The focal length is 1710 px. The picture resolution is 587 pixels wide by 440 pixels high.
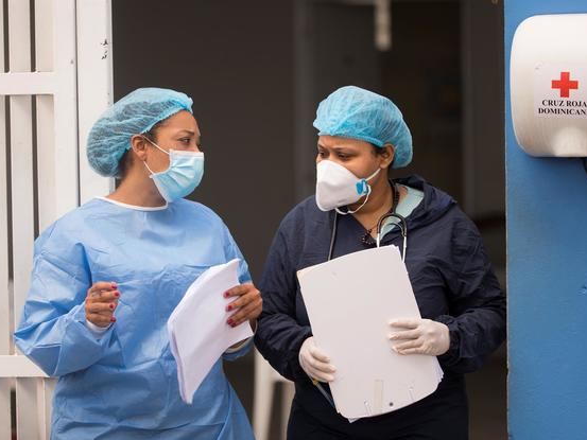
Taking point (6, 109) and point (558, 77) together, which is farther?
point (6, 109)

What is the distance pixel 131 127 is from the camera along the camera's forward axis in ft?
14.1

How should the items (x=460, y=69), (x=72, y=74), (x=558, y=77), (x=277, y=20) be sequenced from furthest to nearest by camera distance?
(x=460, y=69)
(x=277, y=20)
(x=72, y=74)
(x=558, y=77)

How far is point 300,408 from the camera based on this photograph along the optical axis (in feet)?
14.2

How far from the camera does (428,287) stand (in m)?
4.13

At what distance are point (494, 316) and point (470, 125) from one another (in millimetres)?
11689

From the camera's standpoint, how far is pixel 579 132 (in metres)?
3.91

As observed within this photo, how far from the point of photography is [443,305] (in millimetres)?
4172

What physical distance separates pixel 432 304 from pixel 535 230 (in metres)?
0.36

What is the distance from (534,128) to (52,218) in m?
1.72

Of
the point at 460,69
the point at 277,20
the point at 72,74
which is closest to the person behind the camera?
the point at 72,74

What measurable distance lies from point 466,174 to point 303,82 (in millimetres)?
4297

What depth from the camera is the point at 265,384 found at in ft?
22.0

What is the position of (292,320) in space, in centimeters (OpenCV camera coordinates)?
(0, 25, 425)

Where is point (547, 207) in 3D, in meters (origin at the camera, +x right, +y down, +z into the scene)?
(0.63, -0.03, 4.27)

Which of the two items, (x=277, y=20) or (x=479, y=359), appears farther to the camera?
(x=277, y=20)

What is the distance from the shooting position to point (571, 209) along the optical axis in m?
4.24

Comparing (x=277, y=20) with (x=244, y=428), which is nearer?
(x=244, y=428)

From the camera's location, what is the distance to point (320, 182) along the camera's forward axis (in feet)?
13.4

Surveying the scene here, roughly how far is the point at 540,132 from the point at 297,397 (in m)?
0.95

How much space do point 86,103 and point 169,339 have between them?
121 centimetres

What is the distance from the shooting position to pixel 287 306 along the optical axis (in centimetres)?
432

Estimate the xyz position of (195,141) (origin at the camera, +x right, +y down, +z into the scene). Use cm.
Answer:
(-25, -20, 435)
